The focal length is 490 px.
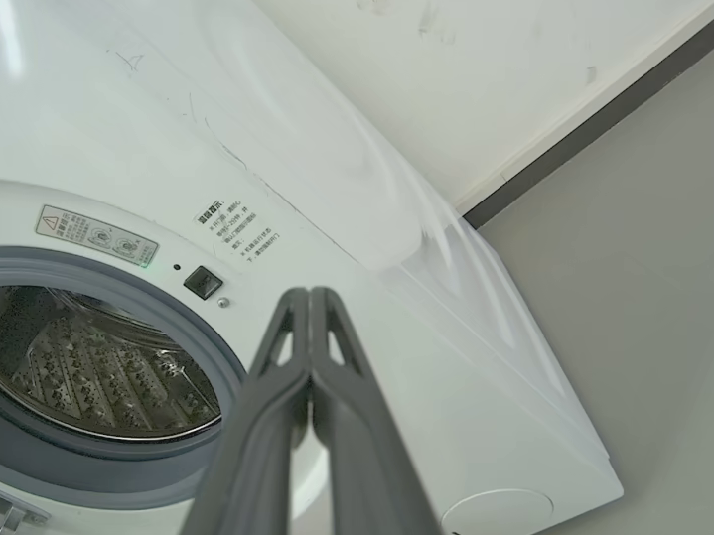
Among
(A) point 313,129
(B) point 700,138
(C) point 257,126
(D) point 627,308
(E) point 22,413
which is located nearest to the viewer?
(C) point 257,126

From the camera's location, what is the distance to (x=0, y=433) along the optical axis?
49.7 centimetres

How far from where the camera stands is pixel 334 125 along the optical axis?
0.575 metres

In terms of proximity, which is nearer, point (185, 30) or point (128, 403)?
point (185, 30)

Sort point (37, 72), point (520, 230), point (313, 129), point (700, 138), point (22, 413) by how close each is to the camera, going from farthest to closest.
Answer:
1. point (520, 230)
2. point (700, 138)
3. point (22, 413)
4. point (313, 129)
5. point (37, 72)

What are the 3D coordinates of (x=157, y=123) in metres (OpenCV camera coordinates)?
(-0.115, -0.083, 0.273)

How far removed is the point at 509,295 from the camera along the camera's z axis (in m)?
0.765

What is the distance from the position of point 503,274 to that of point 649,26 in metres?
0.463

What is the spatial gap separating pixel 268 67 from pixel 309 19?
371 millimetres

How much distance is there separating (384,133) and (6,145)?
2.368 ft

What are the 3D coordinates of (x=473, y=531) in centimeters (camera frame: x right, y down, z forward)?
(12.5, 28.7, 54.0)

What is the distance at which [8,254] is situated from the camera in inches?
13.23

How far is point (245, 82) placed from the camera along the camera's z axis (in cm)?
40.5

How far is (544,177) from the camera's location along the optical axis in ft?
3.227

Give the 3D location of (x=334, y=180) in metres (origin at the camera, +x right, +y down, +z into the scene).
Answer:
(-0.020, -0.075, 0.422)

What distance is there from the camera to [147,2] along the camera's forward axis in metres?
0.343

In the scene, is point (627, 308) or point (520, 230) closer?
point (627, 308)

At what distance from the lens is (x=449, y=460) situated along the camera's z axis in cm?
46.5

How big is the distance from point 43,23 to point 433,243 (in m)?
0.431

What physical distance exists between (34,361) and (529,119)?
92.5 cm

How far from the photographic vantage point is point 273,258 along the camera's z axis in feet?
1.077

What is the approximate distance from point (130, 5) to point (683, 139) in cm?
80.9

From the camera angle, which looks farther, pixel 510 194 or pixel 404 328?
pixel 510 194
